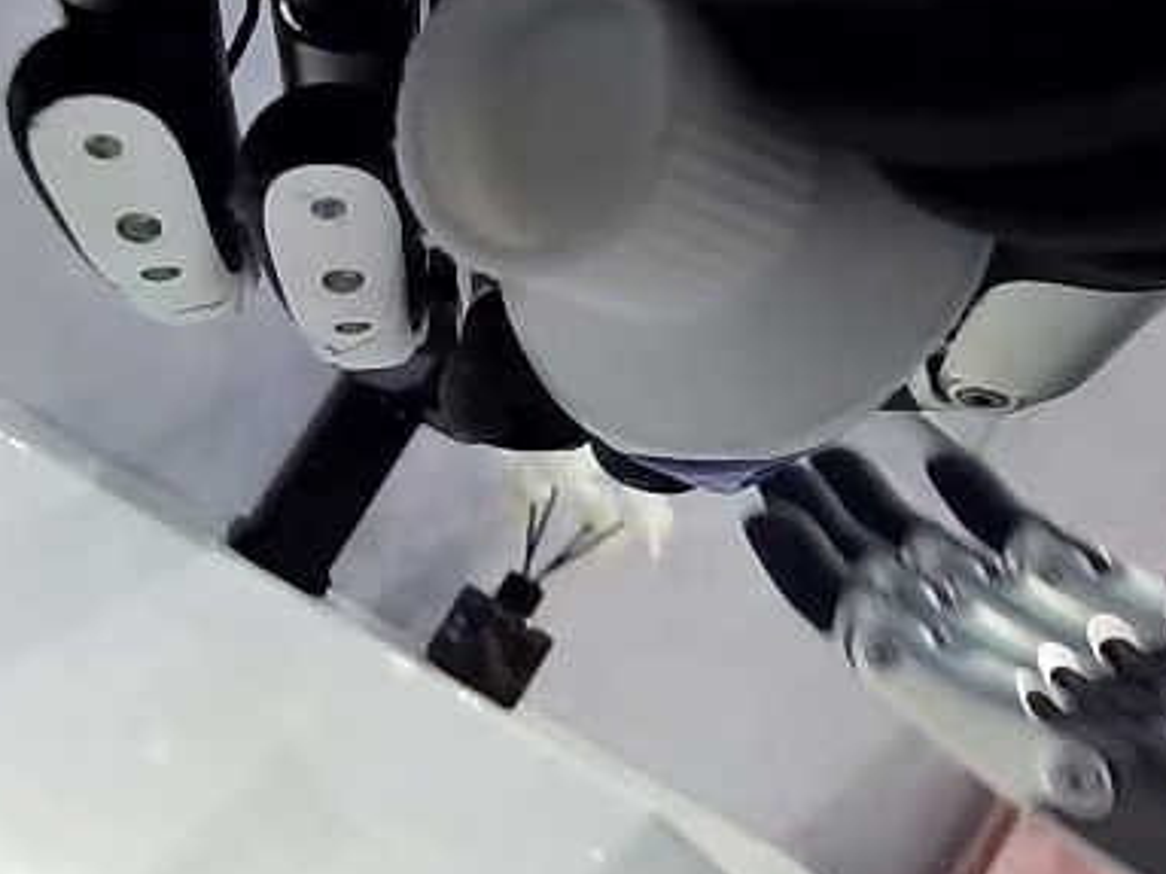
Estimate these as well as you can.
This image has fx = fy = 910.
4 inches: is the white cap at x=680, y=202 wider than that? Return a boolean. False
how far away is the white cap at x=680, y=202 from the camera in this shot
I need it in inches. 2.4 inches
